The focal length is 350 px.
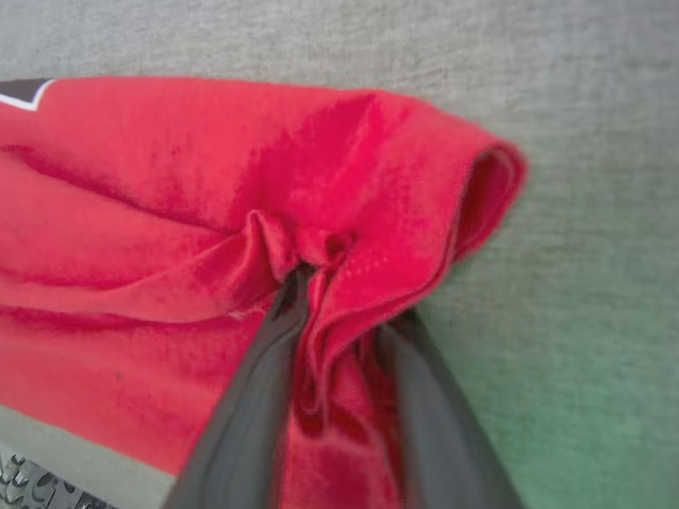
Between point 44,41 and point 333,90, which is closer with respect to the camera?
point 333,90

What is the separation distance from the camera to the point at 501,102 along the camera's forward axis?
77 mm

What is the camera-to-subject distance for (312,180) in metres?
0.091

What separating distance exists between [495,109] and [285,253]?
0.197ft

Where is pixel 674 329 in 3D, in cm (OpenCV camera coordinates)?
(6.9, 1.5, 6.9)

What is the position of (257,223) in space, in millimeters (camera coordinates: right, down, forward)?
(-22, -8, 91)

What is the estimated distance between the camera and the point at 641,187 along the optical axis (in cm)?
6.9

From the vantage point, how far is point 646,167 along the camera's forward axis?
0.069 metres

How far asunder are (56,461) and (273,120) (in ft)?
0.608

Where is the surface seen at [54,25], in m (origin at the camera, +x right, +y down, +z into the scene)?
(-0.112, -0.090, 0.129)

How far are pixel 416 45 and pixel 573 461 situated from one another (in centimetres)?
10.3

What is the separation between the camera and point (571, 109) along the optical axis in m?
0.073

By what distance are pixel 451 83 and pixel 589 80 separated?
0.093 feet

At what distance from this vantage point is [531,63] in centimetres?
7.5

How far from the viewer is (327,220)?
8.9 cm

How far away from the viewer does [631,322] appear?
7.2 centimetres

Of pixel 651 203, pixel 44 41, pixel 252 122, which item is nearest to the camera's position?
pixel 651 203

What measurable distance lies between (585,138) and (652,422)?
6.2cm

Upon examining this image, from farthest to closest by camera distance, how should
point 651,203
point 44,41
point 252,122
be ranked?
point 44,41, point 252,122, point 651,203

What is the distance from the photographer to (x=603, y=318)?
0.073 m

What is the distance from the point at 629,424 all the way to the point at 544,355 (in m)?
0.022

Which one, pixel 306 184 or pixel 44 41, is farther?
pixel 44 41

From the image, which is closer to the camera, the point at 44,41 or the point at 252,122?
the point at 252,122
